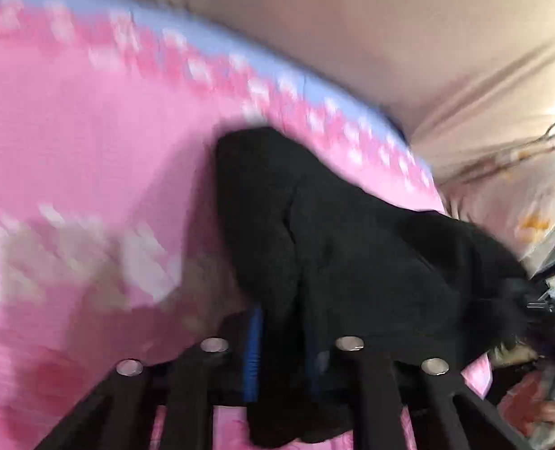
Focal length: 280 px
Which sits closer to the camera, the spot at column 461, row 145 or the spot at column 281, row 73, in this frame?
the spot at column 281, row 73
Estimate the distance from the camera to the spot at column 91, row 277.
approx. 12.9 cm
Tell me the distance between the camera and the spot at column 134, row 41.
approx. 22.6 cm
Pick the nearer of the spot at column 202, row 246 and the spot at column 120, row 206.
the spot at column 120, row 206
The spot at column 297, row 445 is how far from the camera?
approx. 14.7 cm
